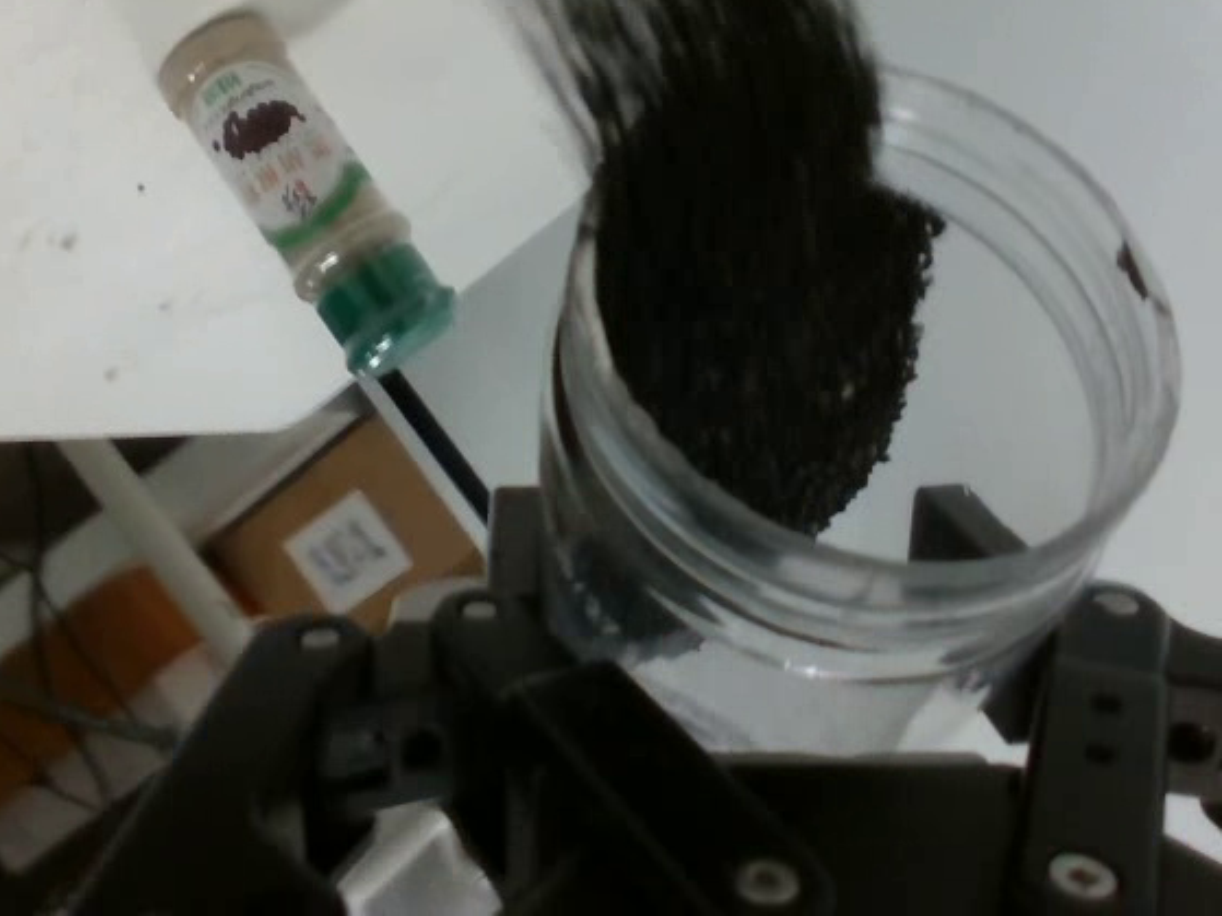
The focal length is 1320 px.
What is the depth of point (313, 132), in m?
0.370
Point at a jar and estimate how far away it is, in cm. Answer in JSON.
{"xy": [228, 79], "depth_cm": 36.8}
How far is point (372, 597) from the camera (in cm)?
137.6
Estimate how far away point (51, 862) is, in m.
1.310
